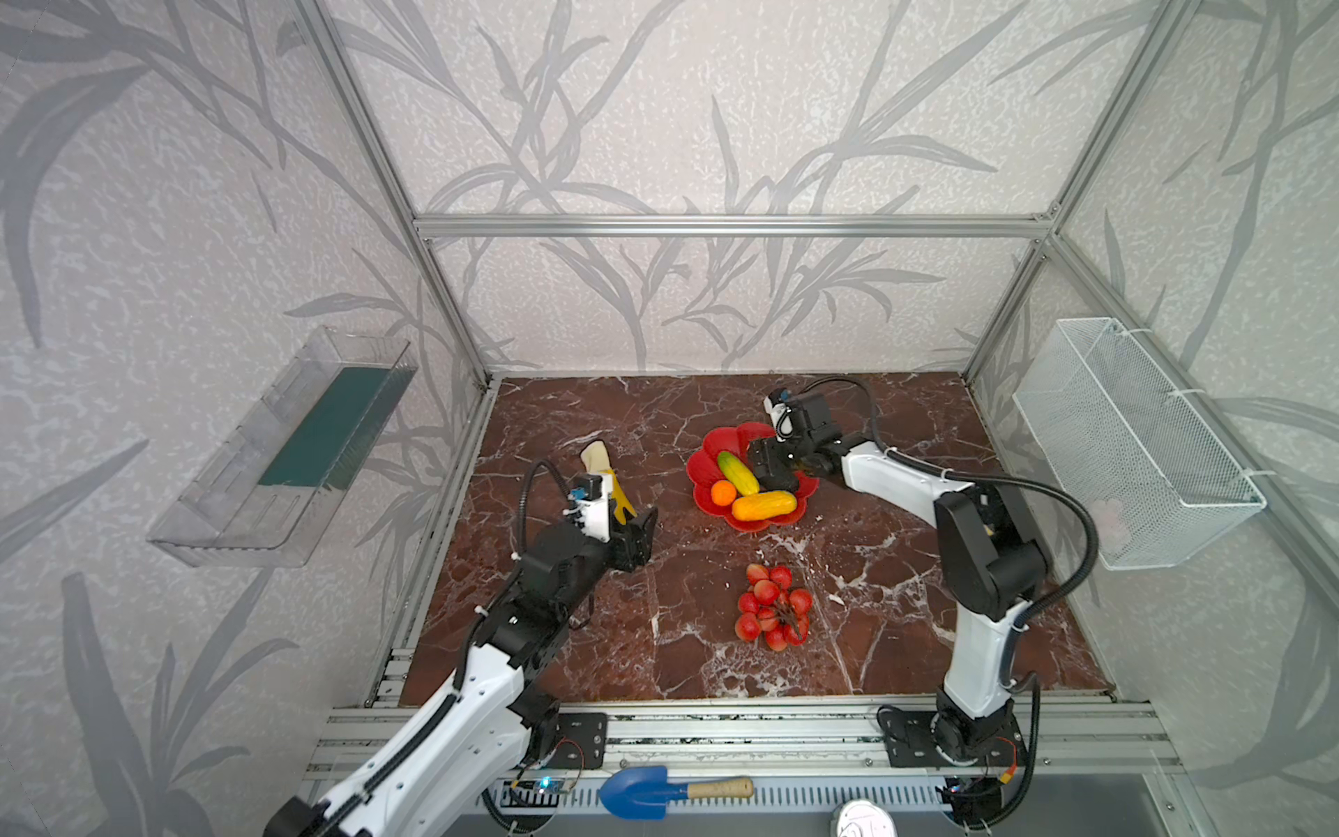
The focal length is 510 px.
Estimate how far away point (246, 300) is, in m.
0.64
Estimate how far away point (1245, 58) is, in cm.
65.0
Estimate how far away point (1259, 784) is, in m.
0.64
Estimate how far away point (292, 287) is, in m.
0.71
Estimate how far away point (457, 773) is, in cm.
54.4
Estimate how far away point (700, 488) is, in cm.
98.8
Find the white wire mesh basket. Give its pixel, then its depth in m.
(1164, 496), 0.617 m
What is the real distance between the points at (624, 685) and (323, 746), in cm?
44.5
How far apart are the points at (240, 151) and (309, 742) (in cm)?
80.3
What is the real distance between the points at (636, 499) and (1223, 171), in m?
1.02
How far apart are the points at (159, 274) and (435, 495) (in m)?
0.62
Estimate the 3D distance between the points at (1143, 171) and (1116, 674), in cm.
81.6
